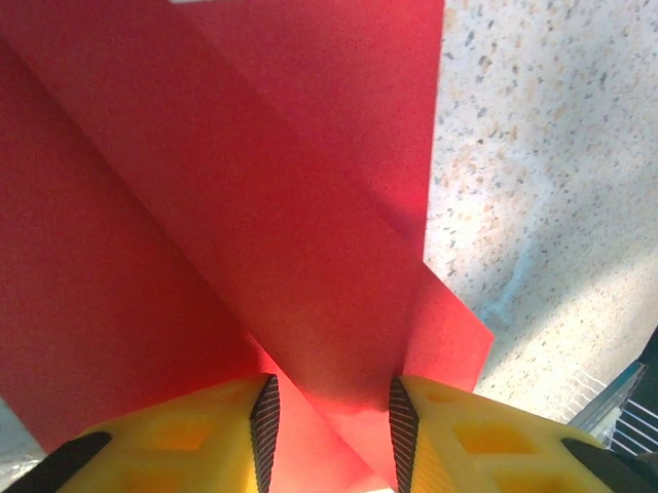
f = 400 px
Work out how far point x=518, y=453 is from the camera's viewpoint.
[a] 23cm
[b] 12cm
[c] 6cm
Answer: [c]
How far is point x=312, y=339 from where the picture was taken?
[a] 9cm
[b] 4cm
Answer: [a]
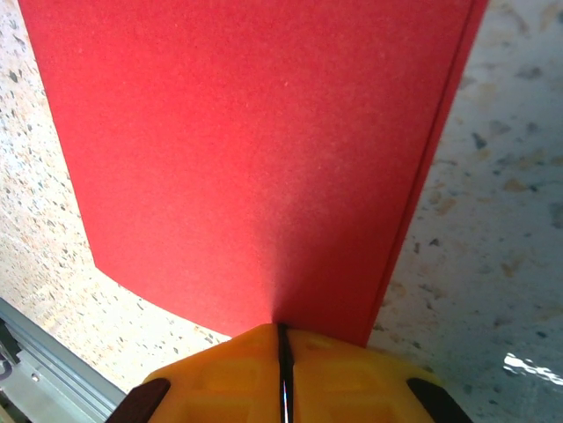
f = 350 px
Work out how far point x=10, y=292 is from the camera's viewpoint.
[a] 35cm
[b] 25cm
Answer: [b]
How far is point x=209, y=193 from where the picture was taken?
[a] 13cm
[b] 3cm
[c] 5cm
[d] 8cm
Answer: [d]
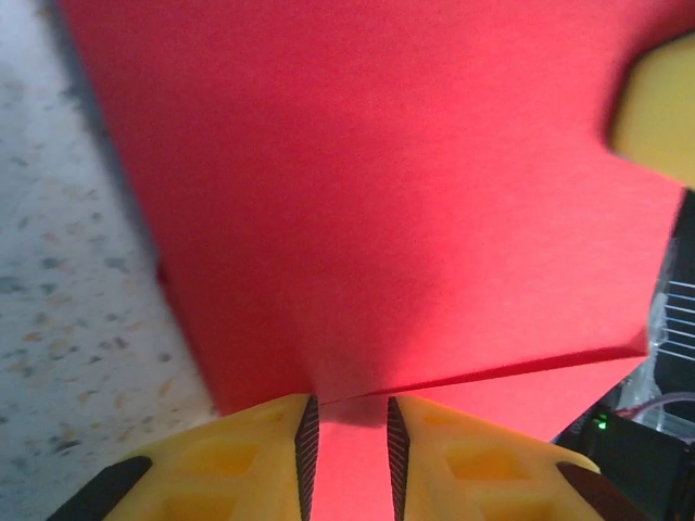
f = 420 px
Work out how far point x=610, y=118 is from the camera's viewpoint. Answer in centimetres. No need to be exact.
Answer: 7cm.
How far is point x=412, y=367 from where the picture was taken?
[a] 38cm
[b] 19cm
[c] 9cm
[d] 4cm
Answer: [c]
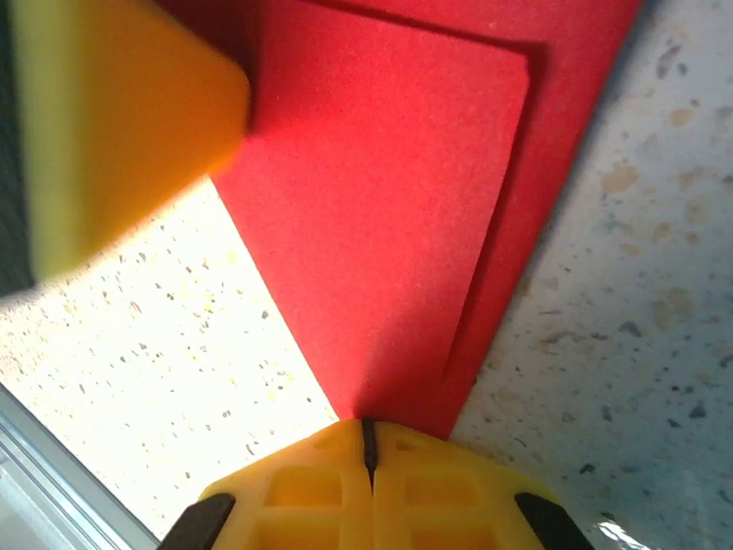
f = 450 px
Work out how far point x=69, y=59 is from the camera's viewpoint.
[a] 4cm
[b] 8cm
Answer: [a]
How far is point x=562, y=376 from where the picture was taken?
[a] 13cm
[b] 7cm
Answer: [b]
